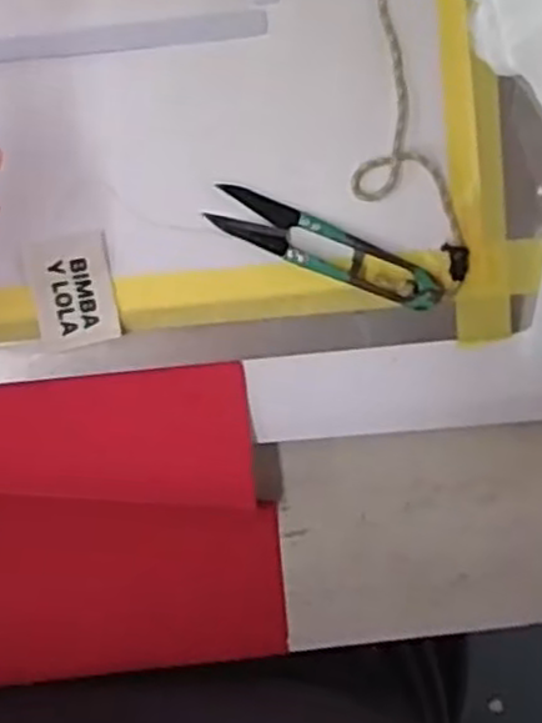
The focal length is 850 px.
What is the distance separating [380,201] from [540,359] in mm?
100

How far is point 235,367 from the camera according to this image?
38.4 cm

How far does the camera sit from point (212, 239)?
371mm

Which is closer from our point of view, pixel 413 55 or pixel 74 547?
pixel 413 55

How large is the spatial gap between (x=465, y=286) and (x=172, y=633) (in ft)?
0.716

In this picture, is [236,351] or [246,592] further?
[246,592]

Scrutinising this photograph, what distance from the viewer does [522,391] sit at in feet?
1.293

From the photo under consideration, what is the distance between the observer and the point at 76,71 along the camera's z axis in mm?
349

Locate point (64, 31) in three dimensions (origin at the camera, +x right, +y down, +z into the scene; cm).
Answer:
(-9.1, -14.5, 35.6)

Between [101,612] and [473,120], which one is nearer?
[473,120]

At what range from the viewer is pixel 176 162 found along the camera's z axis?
364mm

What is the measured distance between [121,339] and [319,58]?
0.152 m

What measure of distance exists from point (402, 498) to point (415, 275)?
0.113 metres

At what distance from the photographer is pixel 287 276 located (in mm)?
373

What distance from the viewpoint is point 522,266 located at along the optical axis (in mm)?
386

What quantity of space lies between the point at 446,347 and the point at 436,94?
113 millimetres

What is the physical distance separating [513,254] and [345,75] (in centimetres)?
11.0

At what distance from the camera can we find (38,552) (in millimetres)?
417

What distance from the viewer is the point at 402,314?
38.5 centimetres

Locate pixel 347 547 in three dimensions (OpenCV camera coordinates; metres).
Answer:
(0.036, 0.087, 0.425)

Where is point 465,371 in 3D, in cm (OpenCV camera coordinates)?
(8.7, 0.3, 39.3)
